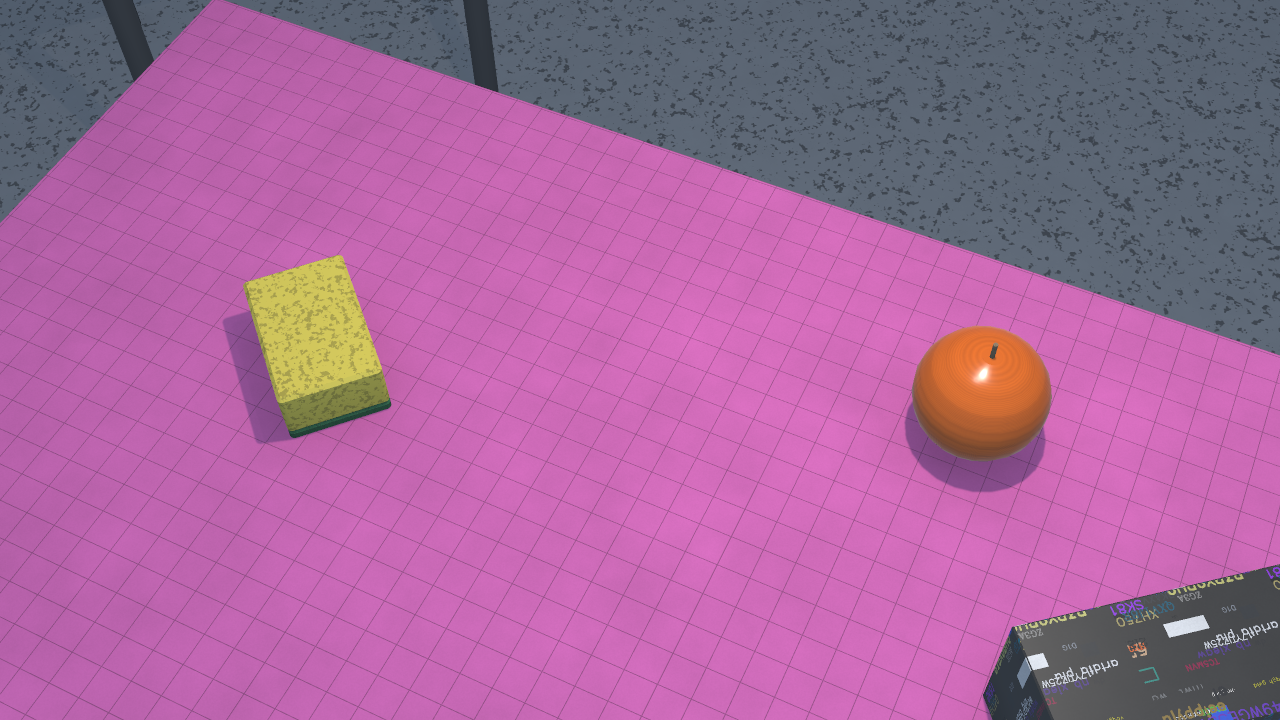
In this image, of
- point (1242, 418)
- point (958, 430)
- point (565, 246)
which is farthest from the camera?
point (565, 246)

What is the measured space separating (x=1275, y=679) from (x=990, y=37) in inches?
58.42

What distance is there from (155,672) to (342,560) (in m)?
0.103

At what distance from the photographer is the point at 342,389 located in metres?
0.783

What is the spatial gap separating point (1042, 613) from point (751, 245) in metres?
0.272

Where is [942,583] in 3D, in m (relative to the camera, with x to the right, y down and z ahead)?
(0.151, 0.111, 0.745)

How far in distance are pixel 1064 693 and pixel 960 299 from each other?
11.04 inches

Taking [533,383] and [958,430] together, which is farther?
[533,383]

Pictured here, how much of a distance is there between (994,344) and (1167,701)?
7.59 inches

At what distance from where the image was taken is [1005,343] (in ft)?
2.469

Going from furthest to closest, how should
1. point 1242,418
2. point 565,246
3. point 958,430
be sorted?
point 565,246 > point 1242,418 > point 958,430

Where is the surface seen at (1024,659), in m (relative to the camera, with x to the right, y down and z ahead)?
(0.165, 0.129, 0.642)

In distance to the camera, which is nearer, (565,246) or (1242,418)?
(1242,418)

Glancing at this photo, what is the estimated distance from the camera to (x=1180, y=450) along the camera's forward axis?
2.587 feet

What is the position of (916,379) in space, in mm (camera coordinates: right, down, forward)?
(142, 10, 769)

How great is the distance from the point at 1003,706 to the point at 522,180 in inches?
16.63

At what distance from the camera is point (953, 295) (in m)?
0.851

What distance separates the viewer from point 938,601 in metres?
0.739

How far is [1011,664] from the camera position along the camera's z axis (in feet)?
2.165

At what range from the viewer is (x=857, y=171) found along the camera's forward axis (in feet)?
6.080

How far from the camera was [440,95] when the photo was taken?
95.1cm

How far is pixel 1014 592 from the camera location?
742mm

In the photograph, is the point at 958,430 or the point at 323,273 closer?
the point at 958,430
